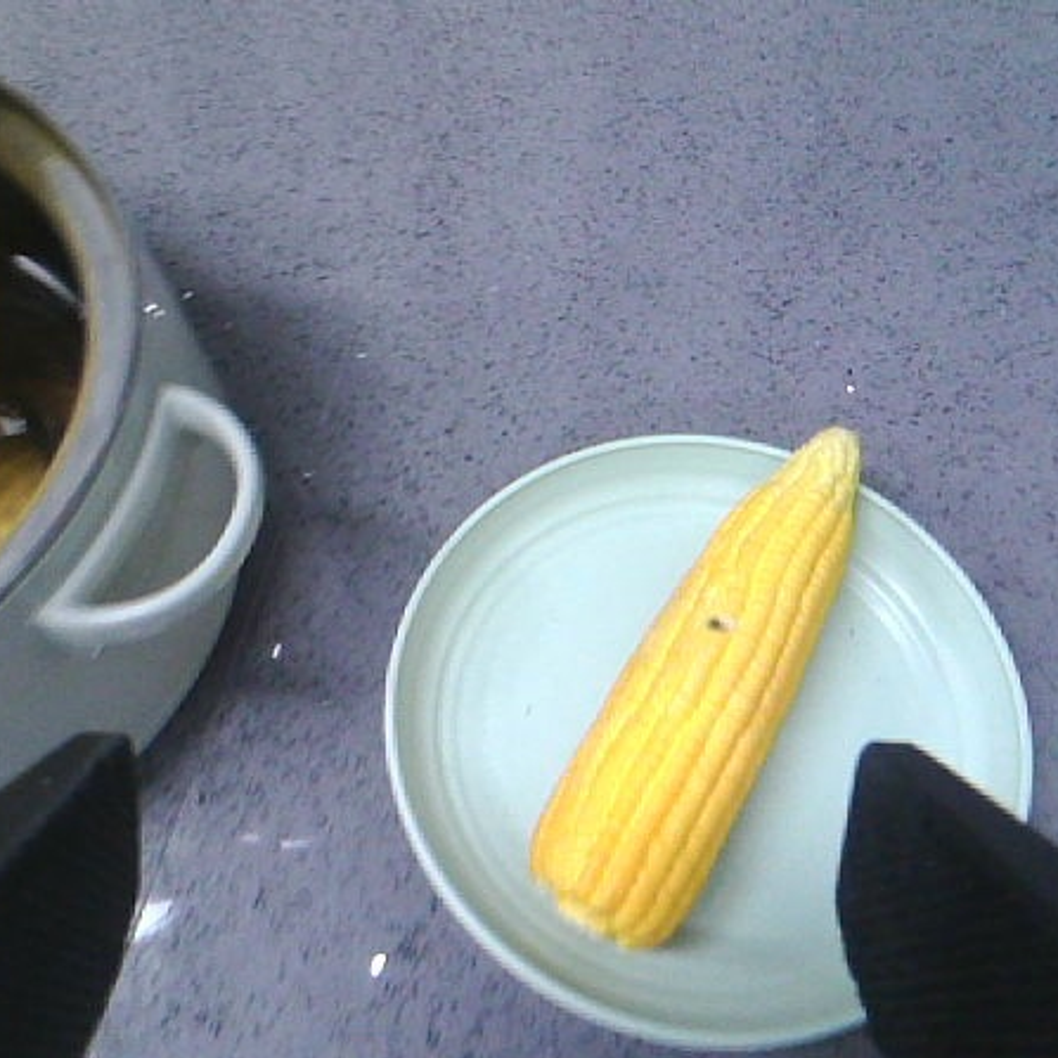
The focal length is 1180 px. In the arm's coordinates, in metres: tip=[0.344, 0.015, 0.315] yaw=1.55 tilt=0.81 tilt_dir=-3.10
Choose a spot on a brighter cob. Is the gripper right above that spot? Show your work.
Brighter cob: at (630, 834)
Spot straight below the gripper: (542, 987)
Gap right in the image ≈ 0.025 m
Gap up in the image ≈ 0.038 m
Image right, in the arm's axes = (cos(yaw), sin(yaw)) = (cos(1.55), sin(1.55)) = (0.021, 1.000)
Image up, in the arm's axes = (-sin(yaw), cos(yaw)) = (-1.000, 0.021)
Move = gap right · image right + gap up · image up = 0.025 · (0.021, 1.000) + 0.038 · (-1.000, 0.021) = (-0.037, 0.026) m
Goal = tip + move = (0.344, 0.015) + (-0.037, 0.026) = (0.307, 0.041) m
Length of the move = √((-0.037)² + 0.026²) = 0.045 m
Lined up (within 0.02 m)? 0.045 ≥ 0.02, so no
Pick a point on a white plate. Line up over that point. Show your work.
White plate: at (531, 609)
Spot straight below the gripper: (542, 987)
Gap right in the image ≈ -0.004 m
Gap up in the image ≈ 0.121 m
Image right, in the arm's axes = (cos(yaw), sin(yaw)) = (cos(1.55), sin(1.55)) = (0.021, 1.000)
Image up, in the arm's axes = (-sin(yaw), cos(yaw)) = (-1.000, 0.021)
Move = gap right · image right + gap up · image up = -0.004 · (0.021, 1.000) + 0.121 · (-1.000, 0.021) = (-0.121, -0.001) m
Goal = tip + move = (0.344, 0.015) + (-0.121, -0.001) = (0.223, 0.014) m
Length of the move = √((-0.121)² + (-0.001)²) = 0.121 m
Lined up before the move (within 0.02 m)? 0.121 ≥ 0.02, so no
